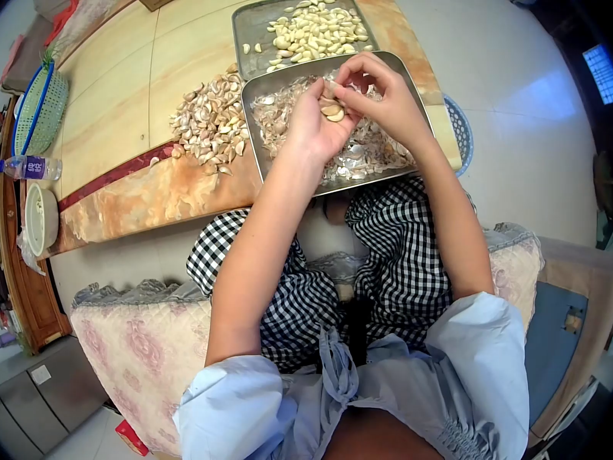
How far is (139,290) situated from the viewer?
630 mm

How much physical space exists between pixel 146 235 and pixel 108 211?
1.901ft

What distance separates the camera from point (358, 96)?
0.200m

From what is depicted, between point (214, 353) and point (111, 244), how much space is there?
1036mm

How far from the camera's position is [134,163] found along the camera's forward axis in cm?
35.4

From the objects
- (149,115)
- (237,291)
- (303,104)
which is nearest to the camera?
(303,104)

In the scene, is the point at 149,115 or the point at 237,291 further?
the point at 149,115

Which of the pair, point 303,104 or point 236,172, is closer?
point 303,104

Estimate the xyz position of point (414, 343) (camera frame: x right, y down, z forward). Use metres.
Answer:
(0.192, 0.197, 0.348)

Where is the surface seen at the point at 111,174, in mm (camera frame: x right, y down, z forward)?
(-416, -120, 366)

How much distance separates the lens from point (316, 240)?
83.9 cm

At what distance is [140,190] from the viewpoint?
0.363 m

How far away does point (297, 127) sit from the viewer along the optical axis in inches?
8.47

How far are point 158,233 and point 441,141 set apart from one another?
1027mm

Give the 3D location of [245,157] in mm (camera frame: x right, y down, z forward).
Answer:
(-93, -111, 344)

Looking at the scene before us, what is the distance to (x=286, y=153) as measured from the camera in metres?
0.217

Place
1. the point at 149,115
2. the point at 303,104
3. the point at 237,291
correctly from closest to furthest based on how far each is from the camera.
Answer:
the point at 303,104, the point at 237,291, the point at 149,115

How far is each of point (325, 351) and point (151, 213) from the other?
37.0 cm

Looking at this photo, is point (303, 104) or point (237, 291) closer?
point (303, 104)

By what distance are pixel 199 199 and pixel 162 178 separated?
91mm

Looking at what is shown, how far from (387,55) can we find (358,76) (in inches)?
5.06

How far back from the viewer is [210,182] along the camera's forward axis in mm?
350

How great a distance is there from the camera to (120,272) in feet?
2.895
